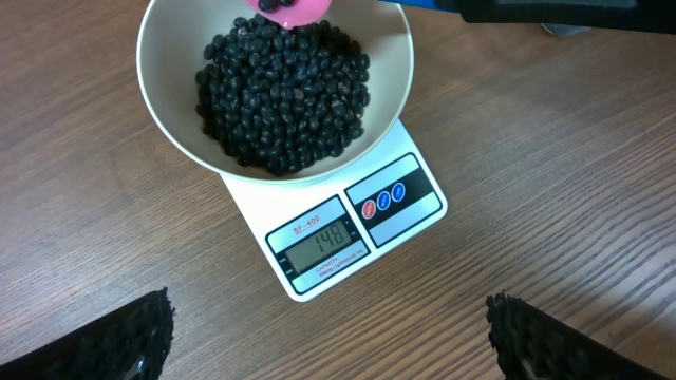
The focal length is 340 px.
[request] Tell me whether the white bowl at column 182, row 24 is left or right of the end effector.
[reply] Left!
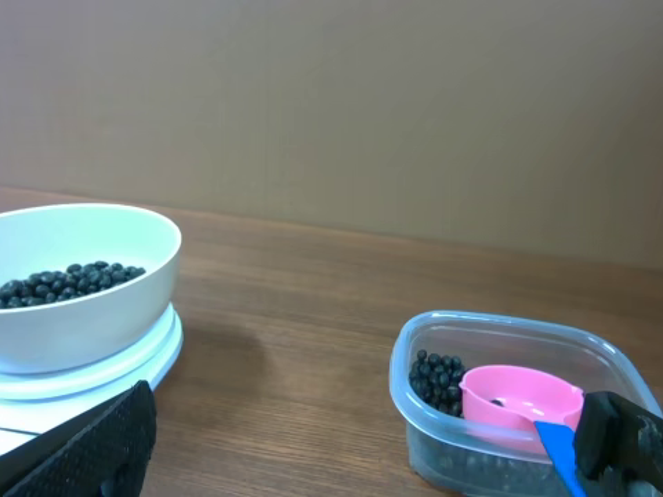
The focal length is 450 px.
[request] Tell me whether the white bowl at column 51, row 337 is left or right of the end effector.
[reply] Left!
